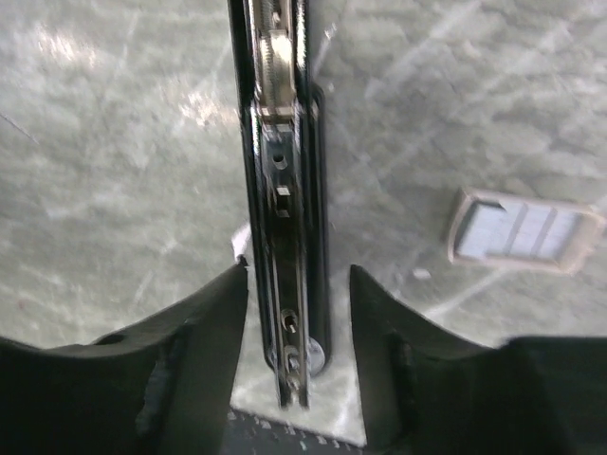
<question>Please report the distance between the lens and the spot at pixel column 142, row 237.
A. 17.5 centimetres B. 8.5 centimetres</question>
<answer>A</answer>
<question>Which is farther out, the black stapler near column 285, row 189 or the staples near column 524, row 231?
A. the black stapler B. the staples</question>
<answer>B</answer>
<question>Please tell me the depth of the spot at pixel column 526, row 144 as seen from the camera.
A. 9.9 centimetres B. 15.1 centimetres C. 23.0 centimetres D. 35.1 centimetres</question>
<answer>B</answer>
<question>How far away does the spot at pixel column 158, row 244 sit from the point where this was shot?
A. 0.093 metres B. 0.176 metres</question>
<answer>B</answer>
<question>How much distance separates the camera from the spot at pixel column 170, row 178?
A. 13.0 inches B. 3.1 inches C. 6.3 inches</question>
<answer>C</answer>
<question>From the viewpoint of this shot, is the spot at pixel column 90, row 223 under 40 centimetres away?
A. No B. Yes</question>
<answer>B</answer>
